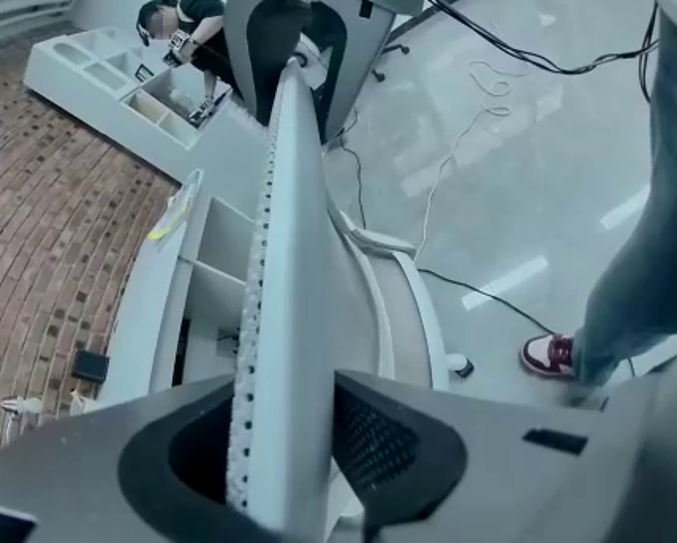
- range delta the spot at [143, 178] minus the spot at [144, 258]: 12.1 in.
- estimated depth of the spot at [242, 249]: 42.1 in.
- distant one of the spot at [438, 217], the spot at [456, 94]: The spot at [456, 94].
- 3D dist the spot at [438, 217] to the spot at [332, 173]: 31.4 in.
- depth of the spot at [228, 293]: 32.1 in.
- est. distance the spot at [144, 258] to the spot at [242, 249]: 17.8 in.
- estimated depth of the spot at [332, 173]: 59.1 in.
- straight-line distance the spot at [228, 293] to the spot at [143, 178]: 42.3 in.
